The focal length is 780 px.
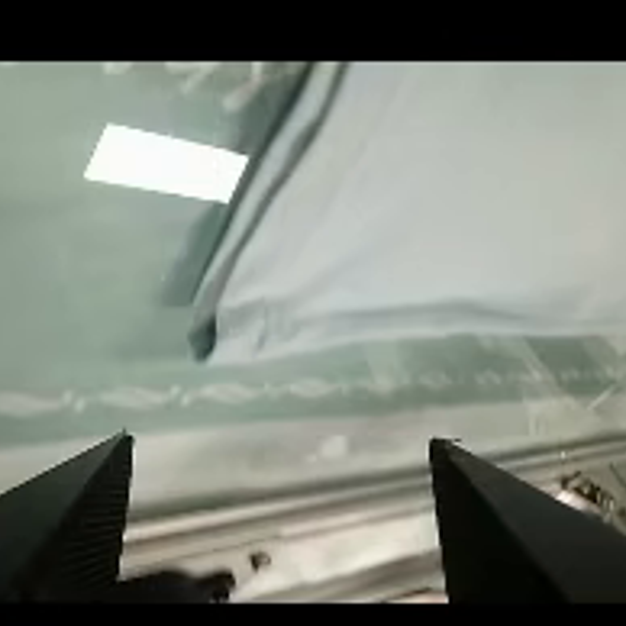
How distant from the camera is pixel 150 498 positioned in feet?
0.98

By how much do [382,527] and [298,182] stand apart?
300mm

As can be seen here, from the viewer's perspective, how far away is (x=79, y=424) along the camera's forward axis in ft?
0.79

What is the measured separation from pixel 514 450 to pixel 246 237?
0.29 m

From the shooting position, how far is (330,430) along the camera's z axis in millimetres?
323

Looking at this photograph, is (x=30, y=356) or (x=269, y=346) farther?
(x=269, y=346)

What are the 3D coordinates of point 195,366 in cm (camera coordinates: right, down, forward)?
(-3.7, 1.7, 24.4)

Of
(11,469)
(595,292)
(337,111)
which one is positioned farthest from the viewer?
(595,292)

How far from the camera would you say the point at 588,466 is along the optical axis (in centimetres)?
51.0

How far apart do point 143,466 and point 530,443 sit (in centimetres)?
26.0

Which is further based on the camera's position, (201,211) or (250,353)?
(250,353)

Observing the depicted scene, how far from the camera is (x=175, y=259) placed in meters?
0.20

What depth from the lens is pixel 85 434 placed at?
0.24 metres

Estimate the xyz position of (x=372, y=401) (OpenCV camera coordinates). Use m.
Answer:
(0.025, 0.037, 0.320)

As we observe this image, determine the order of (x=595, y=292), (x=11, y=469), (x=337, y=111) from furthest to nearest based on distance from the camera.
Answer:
(x=595, y=292)
(x=11, y=469)
(x=337, y=111)

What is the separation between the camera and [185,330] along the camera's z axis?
228 mm

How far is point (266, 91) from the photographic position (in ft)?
0.57

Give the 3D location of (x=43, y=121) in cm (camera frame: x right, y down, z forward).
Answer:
(-5.4, -3.9, 15.6)

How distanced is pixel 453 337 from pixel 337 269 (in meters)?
0.09

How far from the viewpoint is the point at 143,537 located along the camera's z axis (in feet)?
1.05

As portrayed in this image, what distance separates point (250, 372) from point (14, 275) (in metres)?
0.10

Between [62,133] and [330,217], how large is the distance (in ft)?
0.27

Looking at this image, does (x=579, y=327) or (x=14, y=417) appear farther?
(x=579, y=327)
